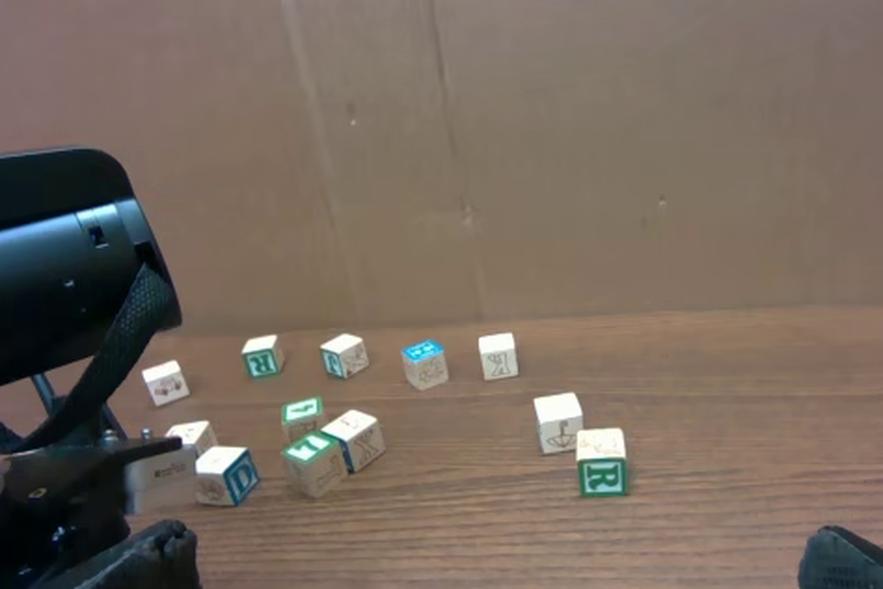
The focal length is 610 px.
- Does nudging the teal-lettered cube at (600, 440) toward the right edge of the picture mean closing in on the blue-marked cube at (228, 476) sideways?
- No.
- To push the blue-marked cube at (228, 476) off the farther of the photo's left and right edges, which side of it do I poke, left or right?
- Left.
